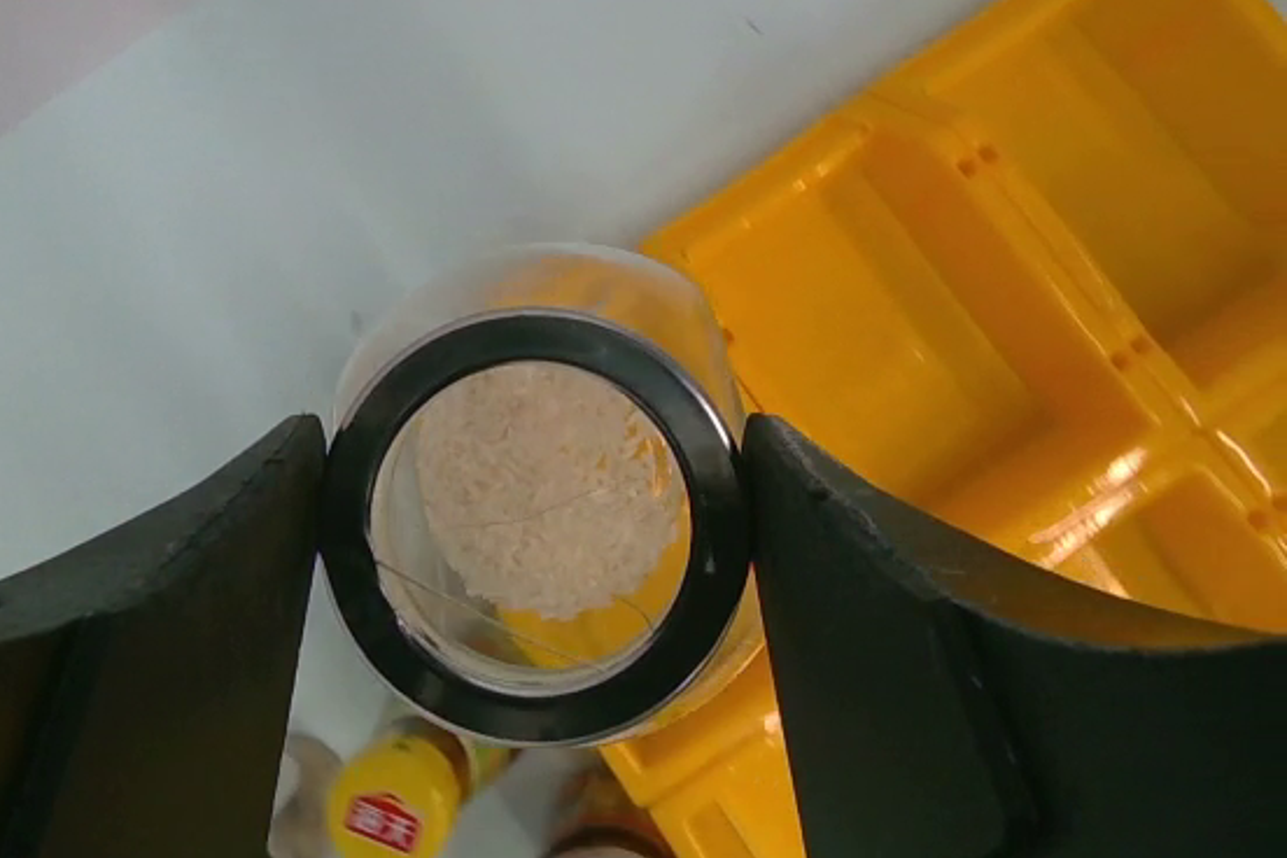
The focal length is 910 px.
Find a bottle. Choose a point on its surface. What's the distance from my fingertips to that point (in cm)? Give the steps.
Where the fingertips would meet: pixel (537, 435), depth ≈ 14.9 cm
Bottle: pixel (397, 796), depth ≈ 22.7 cm
Forward = object depth − fingertip depth = 22.7 − 14.9 = 7.8 cm
Right of the fingertips ≈ -3.6 cm
Down from the fingertips ≈ 10.0 cm
Total distance = √(forward² + right² + down²) = √(7.8² + (-3.6)² + 10.0²) = 13.2 cm
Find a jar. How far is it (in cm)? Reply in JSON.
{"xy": [532, 516], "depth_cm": 13.5}
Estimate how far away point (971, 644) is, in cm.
6.7
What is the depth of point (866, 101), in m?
0.38
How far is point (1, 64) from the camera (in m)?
0.43
